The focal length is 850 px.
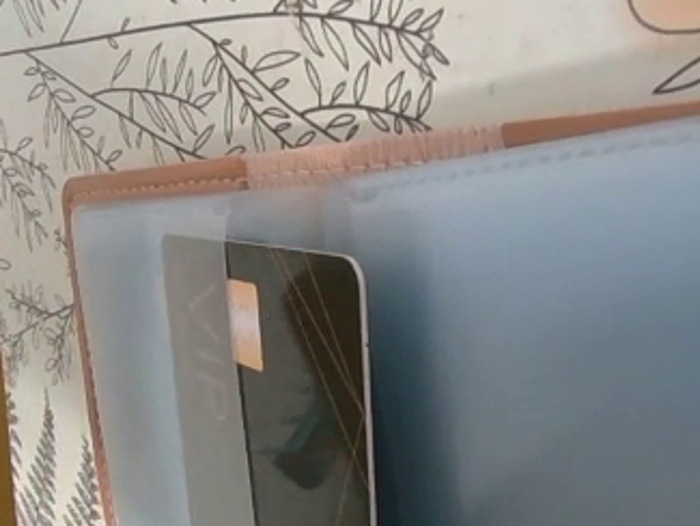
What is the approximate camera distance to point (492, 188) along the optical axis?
0.094 metres

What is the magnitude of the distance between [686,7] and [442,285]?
0.037 meters

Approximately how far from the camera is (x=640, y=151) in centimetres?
8.1

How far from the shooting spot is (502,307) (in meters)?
0.090

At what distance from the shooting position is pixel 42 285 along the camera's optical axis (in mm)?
186

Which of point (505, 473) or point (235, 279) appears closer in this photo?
point (505, 473)

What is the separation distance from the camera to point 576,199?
8.5 cm

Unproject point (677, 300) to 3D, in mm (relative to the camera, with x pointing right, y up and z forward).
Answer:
(30, -3, 76)

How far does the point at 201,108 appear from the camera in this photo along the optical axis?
5.28 inches

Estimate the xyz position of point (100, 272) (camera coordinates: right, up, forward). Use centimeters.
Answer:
(-4.6, -0.2, 15.9)

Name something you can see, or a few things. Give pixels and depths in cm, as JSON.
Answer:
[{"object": "dark card", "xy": [304, 460], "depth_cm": 10.6}, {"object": "card holder", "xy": [651, 460], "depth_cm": 7.9}]

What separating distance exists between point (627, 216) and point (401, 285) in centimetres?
3.0

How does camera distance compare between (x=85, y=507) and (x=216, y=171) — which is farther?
(x=85, y=507)

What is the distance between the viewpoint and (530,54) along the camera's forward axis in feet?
0.297

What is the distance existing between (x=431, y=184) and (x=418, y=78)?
0.041 feet

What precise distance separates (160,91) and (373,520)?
8.1 cm

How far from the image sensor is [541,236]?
8.7cm
